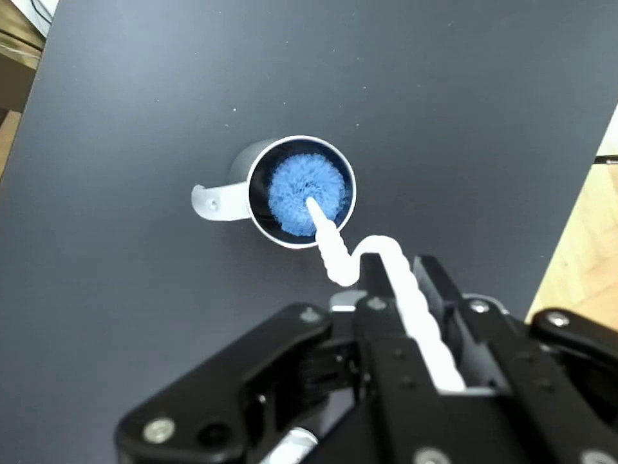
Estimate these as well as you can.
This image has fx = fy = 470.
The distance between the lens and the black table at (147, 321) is 57.8 cm.
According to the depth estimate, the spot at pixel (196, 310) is 58.7 cm from the camera.
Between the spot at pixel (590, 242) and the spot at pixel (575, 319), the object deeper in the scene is the spot at pixel (590, 242).
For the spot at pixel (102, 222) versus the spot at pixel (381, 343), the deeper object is the spot at pixel (102, 222).
